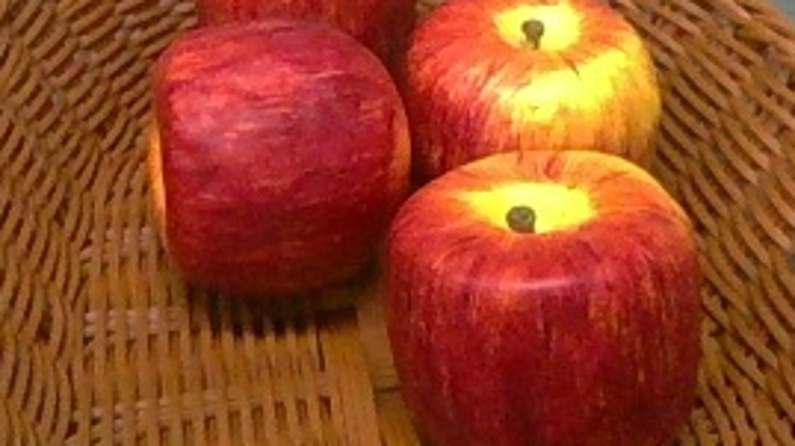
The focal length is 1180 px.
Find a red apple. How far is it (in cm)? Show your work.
Pixel: (539, 267)
Endpoints: (388, 320), (701, 320)
Size in pixels = 701 - 388 = 313 px
Physical size ≈ 6.4 cm
Depth = focal length × physical size / size in pixels = 1180 × 6.4 / 313 = 24.1 cm
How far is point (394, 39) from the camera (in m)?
0.35
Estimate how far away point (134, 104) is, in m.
0.38
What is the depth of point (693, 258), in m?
0.24
